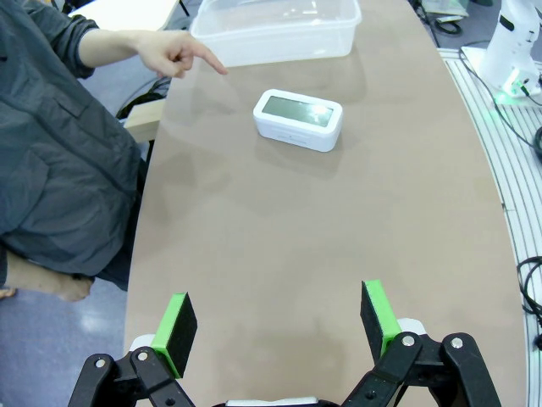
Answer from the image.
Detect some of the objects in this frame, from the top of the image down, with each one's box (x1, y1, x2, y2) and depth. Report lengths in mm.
1. clear plastic bin: [191, 0, 362, 67], 493 mm
2. white digital clock: [253, 89, 343, 152], 455 mm

